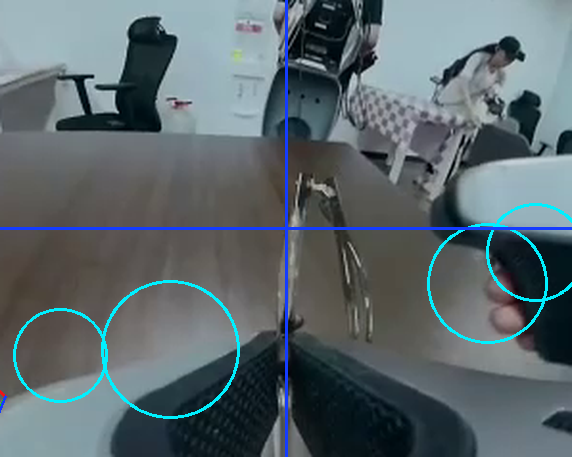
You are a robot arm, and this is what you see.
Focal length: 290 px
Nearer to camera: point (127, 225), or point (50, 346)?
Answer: Point (50, 346)
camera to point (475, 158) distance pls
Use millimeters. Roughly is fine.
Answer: About 1606 mm
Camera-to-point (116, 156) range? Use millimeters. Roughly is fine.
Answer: About 514 mm
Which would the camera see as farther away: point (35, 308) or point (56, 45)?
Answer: Point (56, 45)
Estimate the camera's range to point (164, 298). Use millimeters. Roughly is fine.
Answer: About 285 mm
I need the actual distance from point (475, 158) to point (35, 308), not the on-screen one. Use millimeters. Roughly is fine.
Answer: About 2051 mm
